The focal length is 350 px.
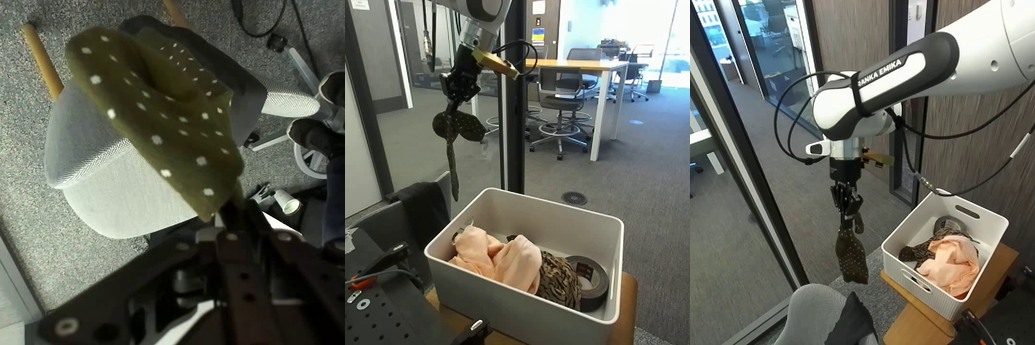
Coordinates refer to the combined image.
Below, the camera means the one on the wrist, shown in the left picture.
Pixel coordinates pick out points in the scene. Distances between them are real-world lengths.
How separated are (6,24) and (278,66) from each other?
0.997 metres

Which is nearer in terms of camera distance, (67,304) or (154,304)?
(67,304)

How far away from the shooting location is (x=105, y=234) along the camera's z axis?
3.037ft

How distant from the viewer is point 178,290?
0.120 metres

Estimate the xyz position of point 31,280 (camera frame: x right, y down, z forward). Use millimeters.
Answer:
(-642, 494, 1601)

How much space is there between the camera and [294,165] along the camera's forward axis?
70.38 inches

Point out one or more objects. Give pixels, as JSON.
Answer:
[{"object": "tie", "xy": [153, 120]}]

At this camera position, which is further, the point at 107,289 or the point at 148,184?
the point at 148,184

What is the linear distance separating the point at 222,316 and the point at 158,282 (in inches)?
0.96

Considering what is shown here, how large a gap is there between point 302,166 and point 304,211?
0.463m

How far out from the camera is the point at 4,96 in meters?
1.121

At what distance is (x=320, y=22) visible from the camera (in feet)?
4.497

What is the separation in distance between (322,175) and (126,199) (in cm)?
95.7

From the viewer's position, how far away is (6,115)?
1.156 meters

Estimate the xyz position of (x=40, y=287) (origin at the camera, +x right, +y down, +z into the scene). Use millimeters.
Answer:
(-615, 537, 1647)

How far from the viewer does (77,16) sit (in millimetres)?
1066

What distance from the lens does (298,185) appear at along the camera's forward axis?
1881 mm

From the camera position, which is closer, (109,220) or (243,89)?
(243,89)
